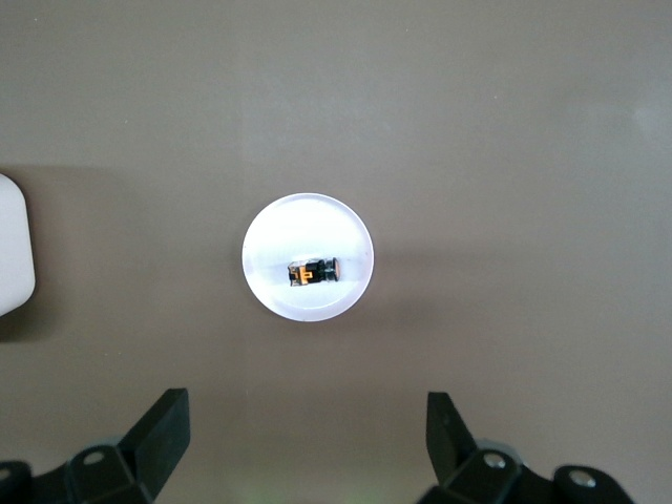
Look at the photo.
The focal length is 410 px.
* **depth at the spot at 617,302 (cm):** 61
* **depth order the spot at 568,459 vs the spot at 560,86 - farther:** spot at 568,459
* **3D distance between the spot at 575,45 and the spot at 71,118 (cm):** 70
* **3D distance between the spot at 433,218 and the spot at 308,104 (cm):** 24
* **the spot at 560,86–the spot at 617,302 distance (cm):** 33
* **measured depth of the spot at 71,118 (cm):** 55
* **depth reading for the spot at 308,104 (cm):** 56
